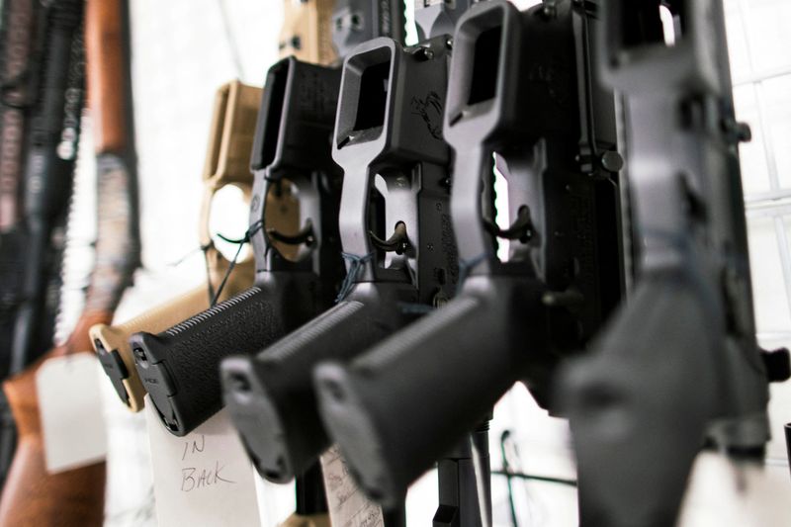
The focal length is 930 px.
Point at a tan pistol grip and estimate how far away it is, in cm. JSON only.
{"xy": [163, 322], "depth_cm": 52.4}
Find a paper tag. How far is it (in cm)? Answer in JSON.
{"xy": [71, 411], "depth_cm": 68.4}
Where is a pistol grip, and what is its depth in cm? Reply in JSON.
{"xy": [419, 392], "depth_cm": 34.6}
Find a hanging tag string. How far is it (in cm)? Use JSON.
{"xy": [235, 256], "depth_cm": 50.1}
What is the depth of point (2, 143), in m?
0.87
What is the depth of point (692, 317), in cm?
32.8
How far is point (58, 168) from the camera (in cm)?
87.7
